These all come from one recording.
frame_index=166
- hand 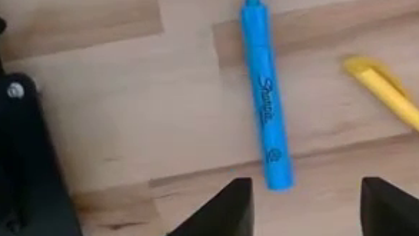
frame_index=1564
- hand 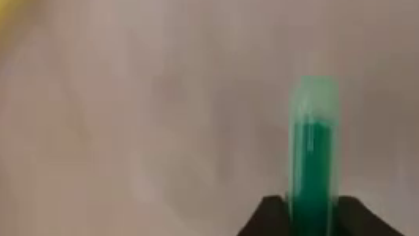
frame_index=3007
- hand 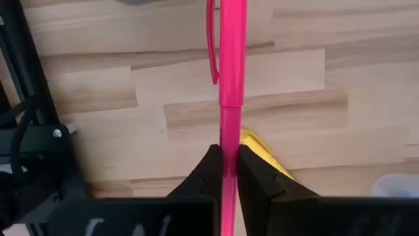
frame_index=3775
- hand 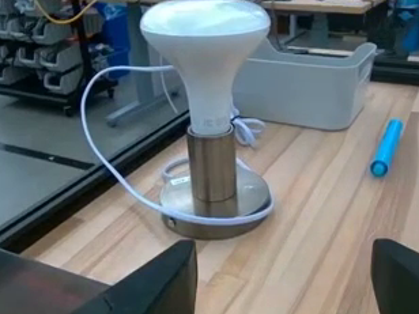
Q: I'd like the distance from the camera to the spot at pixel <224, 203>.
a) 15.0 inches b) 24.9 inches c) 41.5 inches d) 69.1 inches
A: a)
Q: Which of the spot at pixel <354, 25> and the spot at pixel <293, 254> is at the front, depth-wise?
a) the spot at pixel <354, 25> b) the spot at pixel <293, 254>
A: b)
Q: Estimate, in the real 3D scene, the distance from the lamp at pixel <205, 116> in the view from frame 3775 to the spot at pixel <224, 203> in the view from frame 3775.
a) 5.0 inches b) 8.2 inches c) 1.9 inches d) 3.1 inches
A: d)
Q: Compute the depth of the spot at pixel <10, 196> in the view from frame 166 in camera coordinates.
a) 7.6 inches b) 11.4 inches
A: b)
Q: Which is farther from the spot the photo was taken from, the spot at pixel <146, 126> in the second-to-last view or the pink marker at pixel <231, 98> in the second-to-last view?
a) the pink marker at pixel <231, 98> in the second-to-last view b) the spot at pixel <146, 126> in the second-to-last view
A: b)
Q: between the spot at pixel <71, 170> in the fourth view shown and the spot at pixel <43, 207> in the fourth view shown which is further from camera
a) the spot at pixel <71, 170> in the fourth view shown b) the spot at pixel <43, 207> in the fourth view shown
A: a)
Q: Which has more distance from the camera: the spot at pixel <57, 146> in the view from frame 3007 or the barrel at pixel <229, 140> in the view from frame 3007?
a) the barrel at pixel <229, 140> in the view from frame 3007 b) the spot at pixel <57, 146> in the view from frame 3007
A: b)
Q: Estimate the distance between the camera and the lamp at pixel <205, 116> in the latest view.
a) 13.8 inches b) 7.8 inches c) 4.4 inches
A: a)
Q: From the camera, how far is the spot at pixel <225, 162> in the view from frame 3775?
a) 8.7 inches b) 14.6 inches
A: b)
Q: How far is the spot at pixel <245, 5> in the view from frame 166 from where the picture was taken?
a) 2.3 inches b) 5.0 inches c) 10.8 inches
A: c)
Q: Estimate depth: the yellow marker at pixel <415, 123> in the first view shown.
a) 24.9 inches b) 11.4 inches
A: b)
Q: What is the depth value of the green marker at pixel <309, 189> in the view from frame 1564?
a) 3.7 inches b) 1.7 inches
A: a)
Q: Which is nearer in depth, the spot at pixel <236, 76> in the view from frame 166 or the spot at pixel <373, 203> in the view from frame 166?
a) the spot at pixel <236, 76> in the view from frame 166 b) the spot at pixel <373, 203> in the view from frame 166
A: b)
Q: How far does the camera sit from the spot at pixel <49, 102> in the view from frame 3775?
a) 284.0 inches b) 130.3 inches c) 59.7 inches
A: b)
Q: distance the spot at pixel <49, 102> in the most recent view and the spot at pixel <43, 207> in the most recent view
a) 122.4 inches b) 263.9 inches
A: a)
